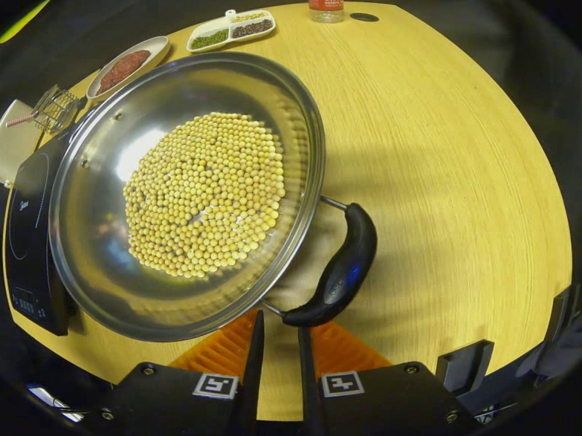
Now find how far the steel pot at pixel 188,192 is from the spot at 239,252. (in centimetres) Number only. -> 8
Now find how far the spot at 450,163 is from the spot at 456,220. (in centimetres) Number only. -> 7
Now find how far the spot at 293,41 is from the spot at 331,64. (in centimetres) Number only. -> 10
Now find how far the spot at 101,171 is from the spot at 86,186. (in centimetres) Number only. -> 3
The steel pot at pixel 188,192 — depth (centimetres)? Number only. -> 21
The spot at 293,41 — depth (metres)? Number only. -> 0.27
